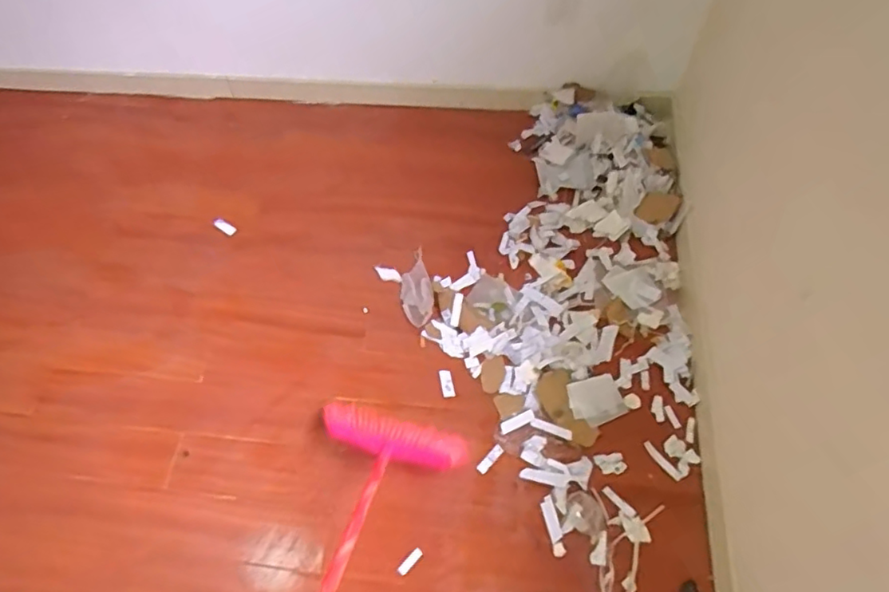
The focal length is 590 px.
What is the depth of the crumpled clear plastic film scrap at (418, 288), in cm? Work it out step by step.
Edge pixels: (416, 251), (426, 324)
True span: about 19.8 cm
Span in pixels = sqrt((426 - 416)^2 + (324 - 251)^2) = 74 px
Depth = focal length * true span / span in pixels = 590 * 19.8 / 74 = 157.9 cm
